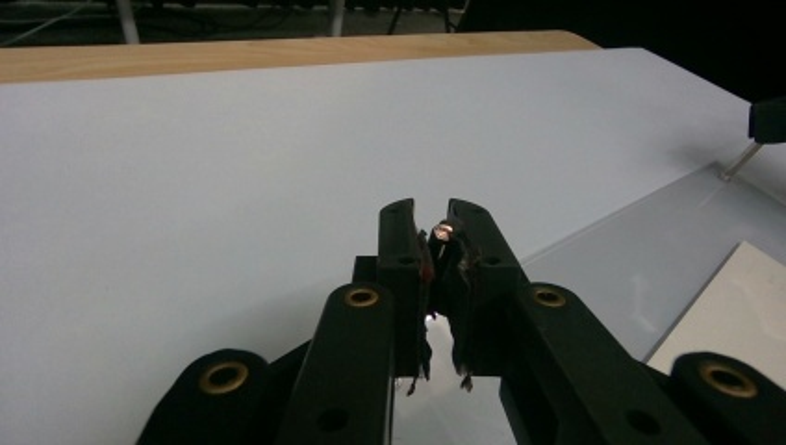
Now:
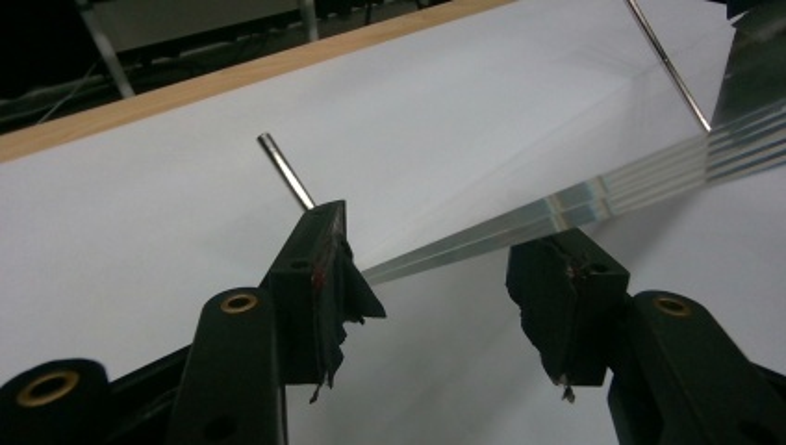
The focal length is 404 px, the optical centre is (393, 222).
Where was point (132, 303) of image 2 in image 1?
[90, 313]
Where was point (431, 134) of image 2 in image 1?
[471, 176]
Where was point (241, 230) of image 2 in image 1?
[244, 244]
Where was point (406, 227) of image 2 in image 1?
hidden
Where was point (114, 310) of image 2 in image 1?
[63, 318]
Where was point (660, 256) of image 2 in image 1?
hidden
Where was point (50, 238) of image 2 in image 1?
[2, 198]
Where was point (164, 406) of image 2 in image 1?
on the gripper
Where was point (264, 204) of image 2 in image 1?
[275, 217]
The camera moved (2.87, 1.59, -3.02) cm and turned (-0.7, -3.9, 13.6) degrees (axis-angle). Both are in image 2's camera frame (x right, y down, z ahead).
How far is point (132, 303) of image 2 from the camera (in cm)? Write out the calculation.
Same point in image 1: (90, 313)
Lens distortion: small
With the camera's turn undone = (90, 313) rotated by (0.7, 3.9, -13.6) degrees = (159, 366)
Shift in y = 366 - 303 = 63 px
Pixels from centre = 366 - 222 = 144 px
Depth = (focal length × move down - pixels from centre × move ahead) / shift = (404 × 1.59 - 144 × (-3.02)) / 63 = (642.36 - (-434.88)) / 63 = 1077.24 / 63 = 17.1 cm
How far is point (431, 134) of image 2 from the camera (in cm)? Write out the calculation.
Same point in image 1: (471, 176)
Lens distortion: small
With the camera's turn undone = (471, 176) rotated by (0.7, 3.9, -13.6) degrees = (486, 150)
Shift in x = 486 - 431 = 55 px
Pixels from centre = 486 - 393 = 93 px
Depth = (focal length × move right - pixels from centre × move ahead) / shift = (404 × 2.87 - 93 × (-3.02)) / 55 = (1159.48 - (-280.86)) / 55 = 1440.34 / 55 = 26.2 cm
